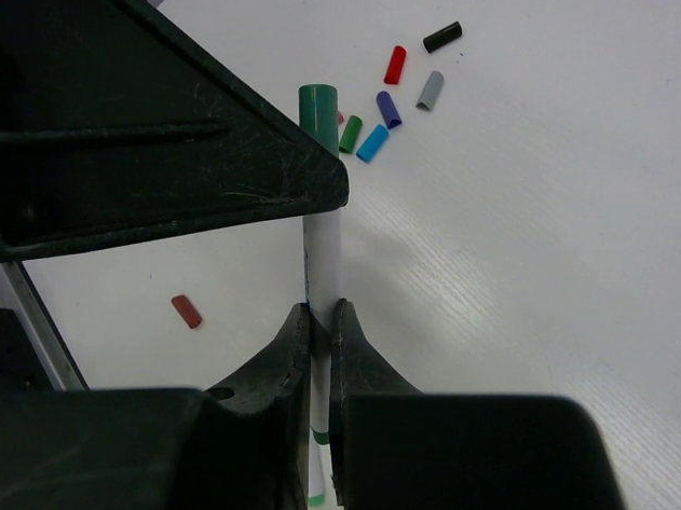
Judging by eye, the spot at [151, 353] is 362 millimeters from the camera.
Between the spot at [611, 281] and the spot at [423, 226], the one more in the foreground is the spot at [611, 281].
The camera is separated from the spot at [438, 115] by 335 millimeters.
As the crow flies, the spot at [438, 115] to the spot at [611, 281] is 172 millimeters.
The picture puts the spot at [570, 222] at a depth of 285 millimeters.
